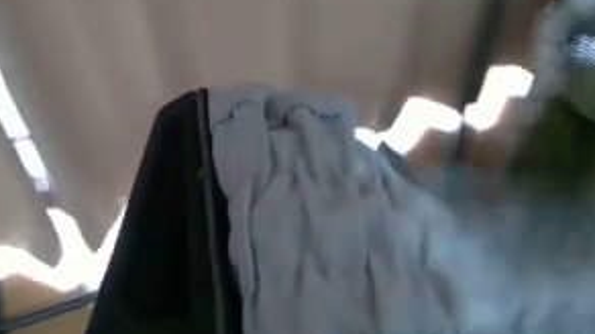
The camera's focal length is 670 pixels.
Can you tell how far the surface at column 76, row 121 is from the camera?
About 961 mm
Along the viewing direction, how far away is the surface at column 176, row 39?
About 928 mm
i need the depth for the surface at column 5, row 271
About 1136 mm
Say the depth of the surface at column 129, row 113.
About 995 mm
What's the z-distance of the surface at column 68, row 174 from the camera?
About 1008 mm
